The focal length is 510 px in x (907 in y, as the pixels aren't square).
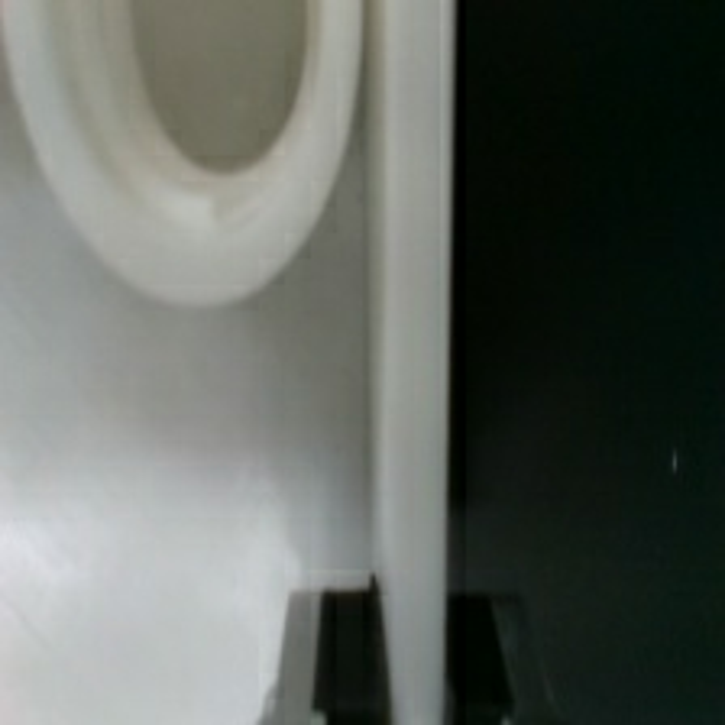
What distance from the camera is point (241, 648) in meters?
0.08

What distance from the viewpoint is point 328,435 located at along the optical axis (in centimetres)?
7.3

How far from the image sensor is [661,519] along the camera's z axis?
8.1 centimetres

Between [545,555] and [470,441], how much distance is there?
17mm

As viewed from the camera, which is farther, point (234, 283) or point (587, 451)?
point (587, 451)

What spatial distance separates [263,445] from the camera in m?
0.07

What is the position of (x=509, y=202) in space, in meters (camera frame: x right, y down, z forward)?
(0.020, -0.012, 0.070)

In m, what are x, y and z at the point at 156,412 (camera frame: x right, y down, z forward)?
(-0.029, 0.004, 0.070)

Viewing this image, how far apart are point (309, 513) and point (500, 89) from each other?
4.2cm

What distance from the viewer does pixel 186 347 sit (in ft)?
0.22

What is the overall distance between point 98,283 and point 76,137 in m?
0.02

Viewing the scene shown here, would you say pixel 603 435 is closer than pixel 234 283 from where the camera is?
No

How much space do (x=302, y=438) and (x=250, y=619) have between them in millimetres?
18

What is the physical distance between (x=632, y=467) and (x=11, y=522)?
0.09m

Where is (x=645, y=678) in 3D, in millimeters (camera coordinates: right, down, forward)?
(47, 30, 86)

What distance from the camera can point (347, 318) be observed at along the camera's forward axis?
70 mm

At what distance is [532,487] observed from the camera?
7.8cm

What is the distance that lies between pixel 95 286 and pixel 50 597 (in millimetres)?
27

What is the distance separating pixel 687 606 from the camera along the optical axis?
0.09 metres

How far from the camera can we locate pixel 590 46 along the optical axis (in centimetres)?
6.8
